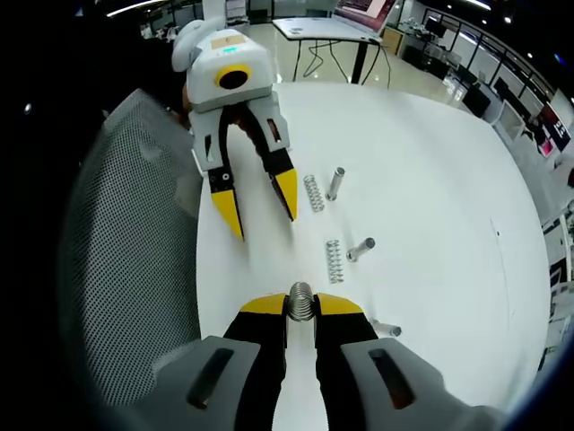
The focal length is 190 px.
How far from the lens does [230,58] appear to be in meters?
0.093

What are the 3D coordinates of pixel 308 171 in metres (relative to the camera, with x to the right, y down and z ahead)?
(0.022, -0.065, 0.282)

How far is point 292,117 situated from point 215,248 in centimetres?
28.1

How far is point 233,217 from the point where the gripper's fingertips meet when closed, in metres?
0.093

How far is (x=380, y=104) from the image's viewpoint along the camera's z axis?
388 millimetres

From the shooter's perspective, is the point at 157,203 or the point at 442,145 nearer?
the point at 157,203

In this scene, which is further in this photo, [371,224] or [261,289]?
[371,224]

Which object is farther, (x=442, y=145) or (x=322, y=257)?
(x=442, y=145)

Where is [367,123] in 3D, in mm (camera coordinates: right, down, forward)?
(155, -189, 345)

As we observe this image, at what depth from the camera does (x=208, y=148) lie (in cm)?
15.5

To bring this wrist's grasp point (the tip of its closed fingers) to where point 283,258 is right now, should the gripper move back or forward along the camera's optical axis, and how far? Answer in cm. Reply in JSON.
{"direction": "forward", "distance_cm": 9.9}

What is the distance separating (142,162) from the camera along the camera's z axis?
0.183 metres

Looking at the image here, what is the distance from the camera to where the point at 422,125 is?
0.366 meters

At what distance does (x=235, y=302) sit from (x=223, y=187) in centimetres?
13.3

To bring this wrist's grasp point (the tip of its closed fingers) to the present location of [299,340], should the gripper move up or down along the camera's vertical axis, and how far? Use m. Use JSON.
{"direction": "down", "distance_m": 0.081}

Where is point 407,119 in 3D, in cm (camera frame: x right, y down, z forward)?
(28.3, -23.3, 36.8)

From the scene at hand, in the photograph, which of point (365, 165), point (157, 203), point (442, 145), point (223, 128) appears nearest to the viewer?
point (223, 128)

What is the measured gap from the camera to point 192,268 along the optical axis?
0.810 feet

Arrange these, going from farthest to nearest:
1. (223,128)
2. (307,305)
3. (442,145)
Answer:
(442,145), (223,128), (307,305)

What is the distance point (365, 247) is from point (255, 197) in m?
0.160

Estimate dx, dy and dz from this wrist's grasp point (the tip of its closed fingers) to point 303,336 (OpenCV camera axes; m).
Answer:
(0.008, 0.076, 0.057)

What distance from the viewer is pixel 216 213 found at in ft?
0.821

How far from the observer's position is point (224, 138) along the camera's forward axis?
6.58 inches

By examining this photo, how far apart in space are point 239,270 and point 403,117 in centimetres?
48.5

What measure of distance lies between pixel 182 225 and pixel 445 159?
532 millimetres

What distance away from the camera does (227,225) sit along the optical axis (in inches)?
9.53

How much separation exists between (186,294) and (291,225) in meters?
0.180
